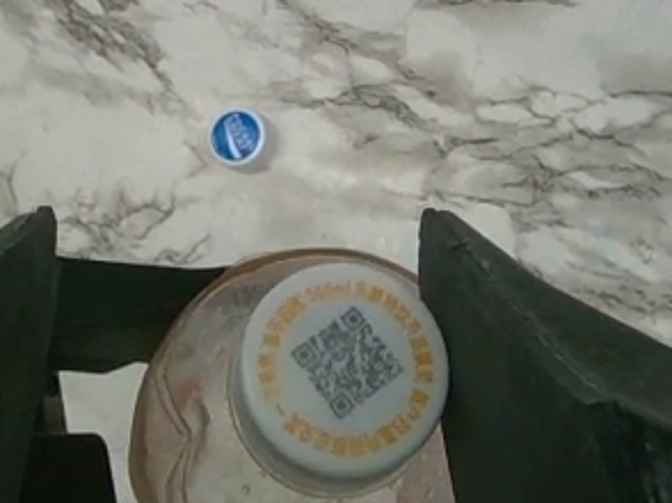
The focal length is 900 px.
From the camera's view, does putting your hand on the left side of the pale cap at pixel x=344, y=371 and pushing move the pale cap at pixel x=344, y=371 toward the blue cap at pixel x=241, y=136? No.
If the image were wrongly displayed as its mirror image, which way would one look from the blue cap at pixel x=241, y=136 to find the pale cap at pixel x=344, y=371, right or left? Left.
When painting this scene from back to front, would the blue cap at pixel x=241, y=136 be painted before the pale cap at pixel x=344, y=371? Yes.
